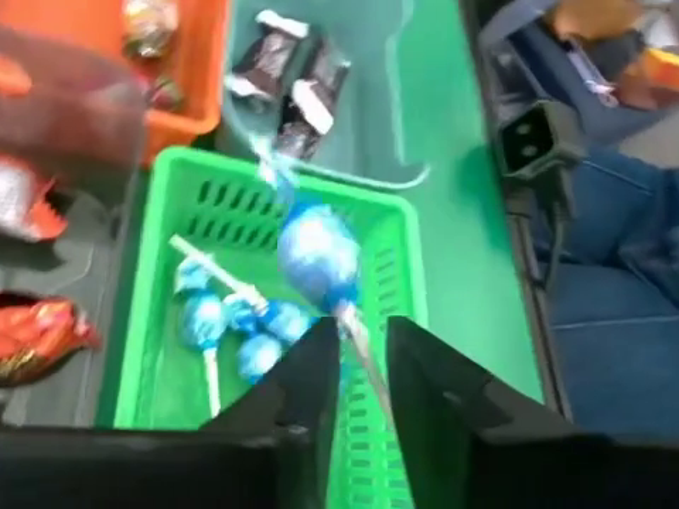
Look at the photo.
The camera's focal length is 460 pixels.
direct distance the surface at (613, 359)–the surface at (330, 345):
51.2 cm
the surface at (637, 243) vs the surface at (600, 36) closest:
the surface at (637, 243)
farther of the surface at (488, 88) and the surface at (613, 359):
the surface at (613, 359)
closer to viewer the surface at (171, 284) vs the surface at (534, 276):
the surface at (171, 284)
